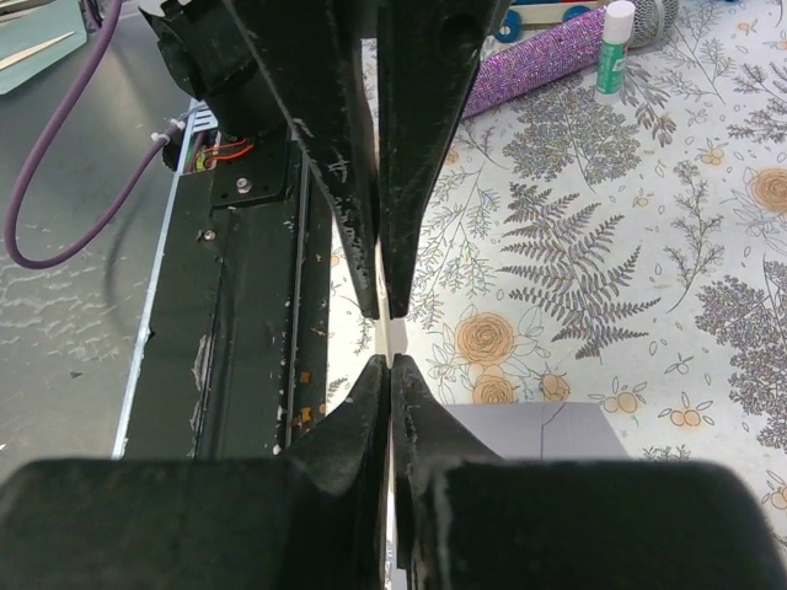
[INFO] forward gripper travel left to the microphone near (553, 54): 36 cm
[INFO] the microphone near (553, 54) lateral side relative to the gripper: right
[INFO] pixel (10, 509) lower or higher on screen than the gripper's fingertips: lower
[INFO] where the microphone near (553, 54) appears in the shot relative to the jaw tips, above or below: above
